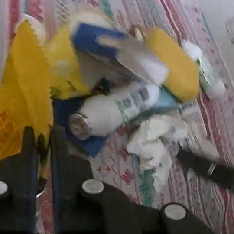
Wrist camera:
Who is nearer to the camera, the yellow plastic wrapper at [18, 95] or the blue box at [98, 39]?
the yellow plastic wrapper
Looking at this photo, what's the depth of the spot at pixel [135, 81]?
approx. 27.2 centimeters
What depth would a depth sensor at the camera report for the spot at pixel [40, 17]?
approx. 29.9 centimeters
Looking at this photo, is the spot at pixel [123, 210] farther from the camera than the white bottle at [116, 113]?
no
